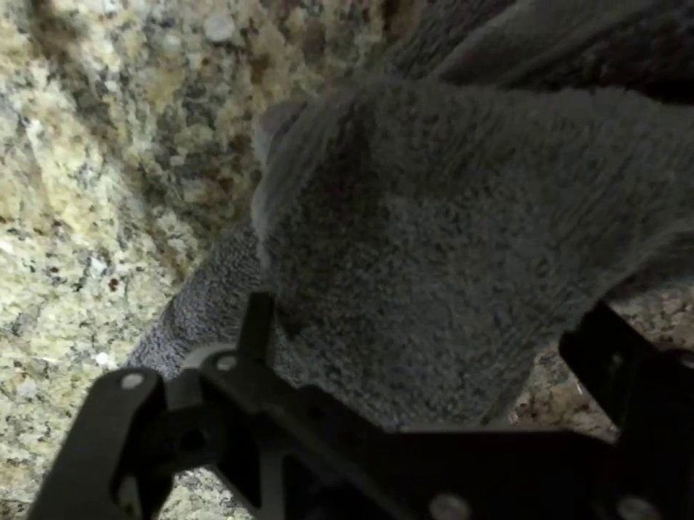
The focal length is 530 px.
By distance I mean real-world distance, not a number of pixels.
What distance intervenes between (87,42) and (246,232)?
8.2 cm

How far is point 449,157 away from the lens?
0.128 m

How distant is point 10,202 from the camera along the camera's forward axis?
20.2cm

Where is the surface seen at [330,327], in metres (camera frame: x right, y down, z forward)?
(-0.005, 0.019, 0.148)

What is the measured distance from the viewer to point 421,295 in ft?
0.454

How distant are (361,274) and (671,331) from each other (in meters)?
0.179

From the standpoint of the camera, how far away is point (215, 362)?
11.3cm

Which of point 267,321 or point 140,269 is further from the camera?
point 140,269

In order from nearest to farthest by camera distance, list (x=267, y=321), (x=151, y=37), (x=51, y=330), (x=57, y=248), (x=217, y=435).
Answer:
(x=217, y=435) → (x=267, y=321) → (x=151, y=37) → (x=57, y=248) → (x=51, y=330)

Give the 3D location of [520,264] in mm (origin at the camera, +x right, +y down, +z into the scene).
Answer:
(41, 1, 128)

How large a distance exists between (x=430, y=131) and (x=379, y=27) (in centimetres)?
6.6

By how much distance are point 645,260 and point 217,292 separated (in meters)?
0.129

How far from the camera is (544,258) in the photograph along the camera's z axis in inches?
4.98

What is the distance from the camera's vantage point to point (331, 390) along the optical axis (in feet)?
0.498

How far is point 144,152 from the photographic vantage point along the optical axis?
19.3 centimetres

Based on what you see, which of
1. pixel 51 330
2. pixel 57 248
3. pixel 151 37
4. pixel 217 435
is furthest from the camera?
pixel 51 330

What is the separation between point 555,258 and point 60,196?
0.178 m

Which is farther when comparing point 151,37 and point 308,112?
point 151,37

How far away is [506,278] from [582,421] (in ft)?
0.608

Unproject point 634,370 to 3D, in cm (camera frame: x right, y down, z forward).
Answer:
(6.7, 2.6, 12.6)

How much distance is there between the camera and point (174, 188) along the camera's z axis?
7.93 inches

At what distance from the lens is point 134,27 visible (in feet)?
0.562

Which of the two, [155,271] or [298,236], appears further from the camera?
[155,271]
